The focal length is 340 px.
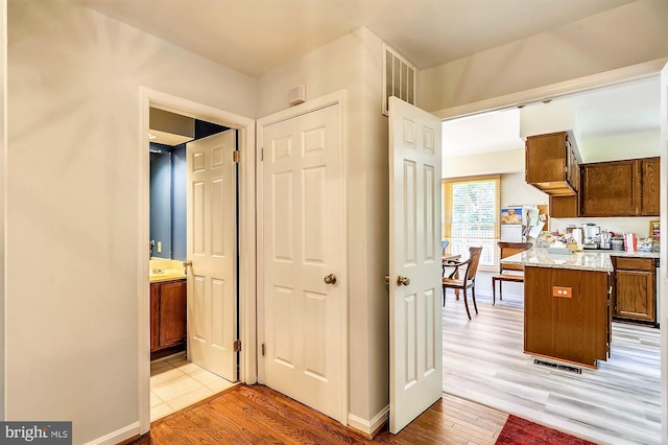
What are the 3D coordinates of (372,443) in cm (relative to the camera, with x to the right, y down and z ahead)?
(23, 131, 203)

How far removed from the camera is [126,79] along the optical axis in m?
2.07

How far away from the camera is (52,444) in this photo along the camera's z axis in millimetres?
1811

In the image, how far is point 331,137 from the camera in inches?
89.8

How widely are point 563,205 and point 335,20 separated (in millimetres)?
5053

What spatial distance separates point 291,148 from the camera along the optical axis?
2.52 meters

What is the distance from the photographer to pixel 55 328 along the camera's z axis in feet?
5.92

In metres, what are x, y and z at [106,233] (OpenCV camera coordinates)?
(-1.32, 0.06, 1.99)

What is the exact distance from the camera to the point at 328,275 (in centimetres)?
229

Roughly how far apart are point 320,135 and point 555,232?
4.04 m

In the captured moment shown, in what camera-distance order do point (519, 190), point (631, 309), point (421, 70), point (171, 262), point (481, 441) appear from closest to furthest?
point (481, 441) → point (421, 70) → point (171, 262) → point (631, 309) → point (519, 190)

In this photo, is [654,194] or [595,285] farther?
[654,194]

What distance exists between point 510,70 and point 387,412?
2.40m

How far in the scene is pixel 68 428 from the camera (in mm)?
1830

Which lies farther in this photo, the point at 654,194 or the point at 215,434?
the point at 654,194

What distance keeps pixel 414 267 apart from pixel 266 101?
67.9 inches

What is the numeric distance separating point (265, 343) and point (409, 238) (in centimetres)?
143

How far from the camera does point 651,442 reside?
2.04m

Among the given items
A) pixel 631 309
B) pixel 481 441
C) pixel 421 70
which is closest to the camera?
pixel 481 441

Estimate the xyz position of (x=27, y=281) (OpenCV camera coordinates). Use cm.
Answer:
(-154, 30, 172)

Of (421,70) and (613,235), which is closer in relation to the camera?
(421,70)

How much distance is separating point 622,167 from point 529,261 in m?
3.07

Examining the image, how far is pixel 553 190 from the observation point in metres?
4.75
